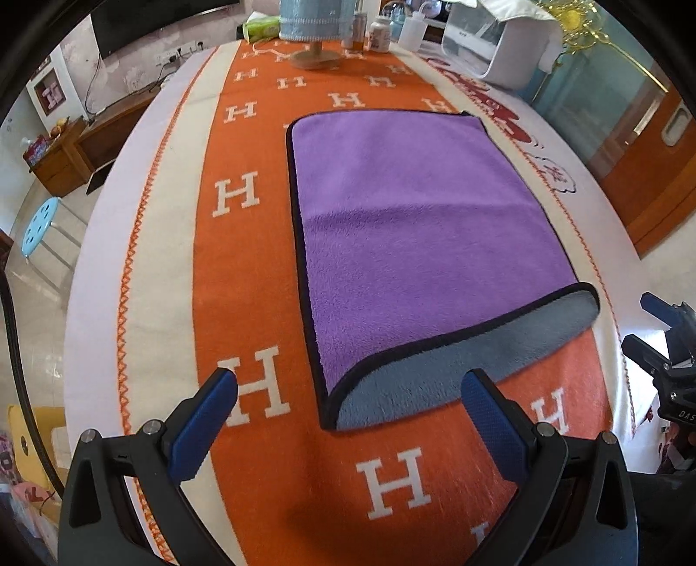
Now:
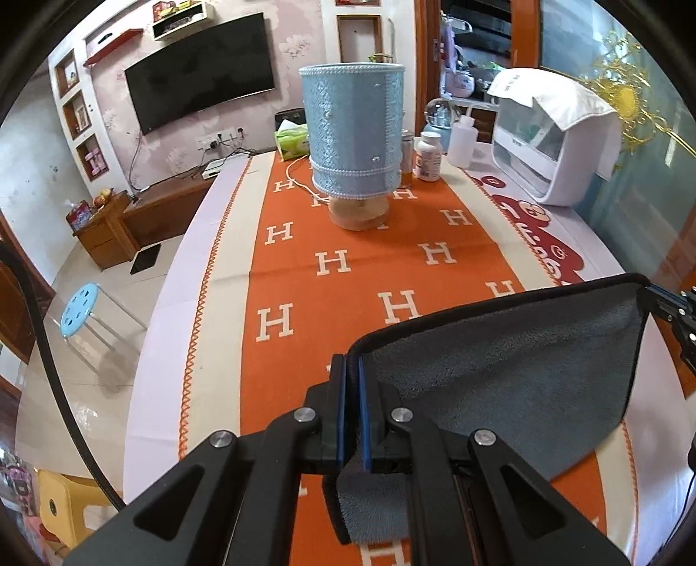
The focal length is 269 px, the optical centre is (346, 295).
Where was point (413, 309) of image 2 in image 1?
[357, 102]
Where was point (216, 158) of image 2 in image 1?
[174, 71]
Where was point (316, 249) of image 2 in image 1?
[277, 78]
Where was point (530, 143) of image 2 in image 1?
[474, 34]
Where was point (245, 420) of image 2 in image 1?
[208, 165]
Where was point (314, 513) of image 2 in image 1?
[265, 218]
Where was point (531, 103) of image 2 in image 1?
[476, 4]
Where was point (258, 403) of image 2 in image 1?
[221, 152]
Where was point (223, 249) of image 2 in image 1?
[196, 89]
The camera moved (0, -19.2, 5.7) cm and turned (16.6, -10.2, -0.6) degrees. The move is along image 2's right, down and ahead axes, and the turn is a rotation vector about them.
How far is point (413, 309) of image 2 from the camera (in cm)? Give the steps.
Match in image 1: (357, 102)
Lens distortion: too large to triangulate
Estimated depth ≈ 30.8 cm
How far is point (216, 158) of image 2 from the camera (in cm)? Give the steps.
Match in image 1: (174, 71)
Lens distortion: too large to triangulate
Estimated depth ≈ 170.2 cm
